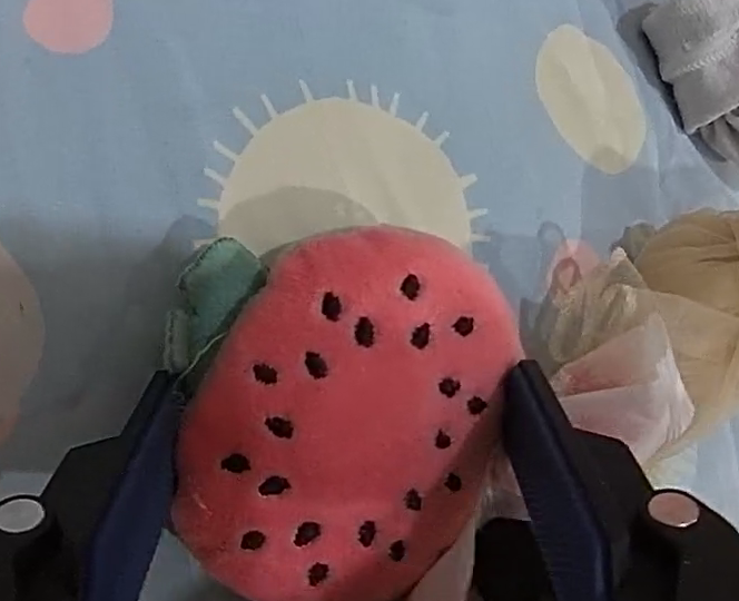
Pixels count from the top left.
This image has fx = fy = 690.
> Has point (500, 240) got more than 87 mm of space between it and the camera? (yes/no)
Yes
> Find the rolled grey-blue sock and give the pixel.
(725, 72)
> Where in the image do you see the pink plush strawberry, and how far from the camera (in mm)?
(345, 425), 109 mm
